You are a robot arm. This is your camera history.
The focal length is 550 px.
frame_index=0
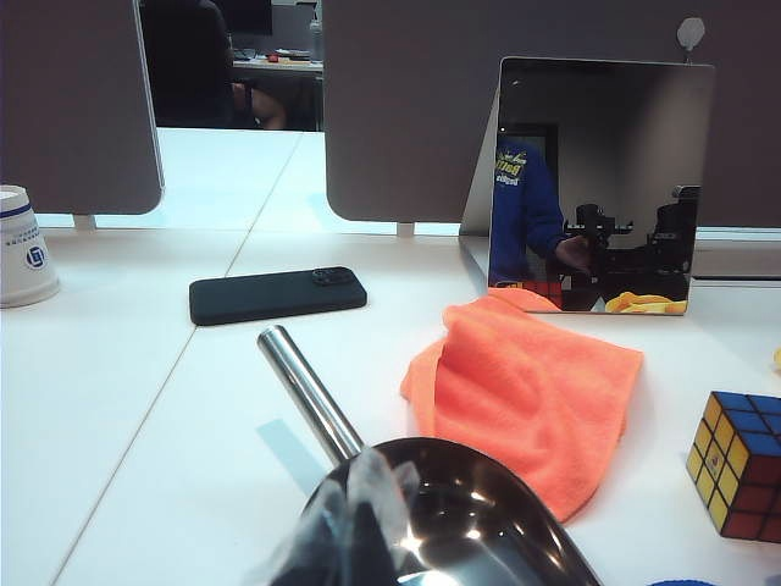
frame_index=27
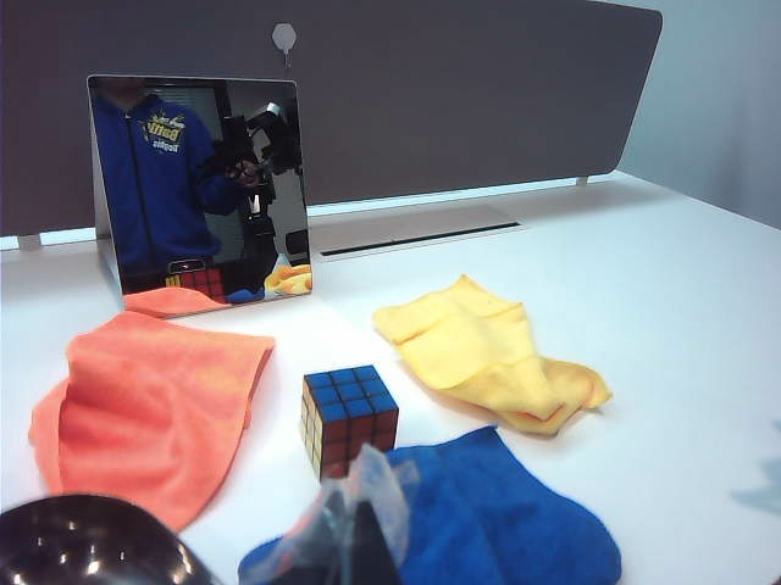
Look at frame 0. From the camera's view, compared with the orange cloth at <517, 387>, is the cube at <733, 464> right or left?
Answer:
right
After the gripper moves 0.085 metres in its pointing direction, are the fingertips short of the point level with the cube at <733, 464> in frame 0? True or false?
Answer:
True
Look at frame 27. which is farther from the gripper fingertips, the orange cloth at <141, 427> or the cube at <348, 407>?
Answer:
orange cloth
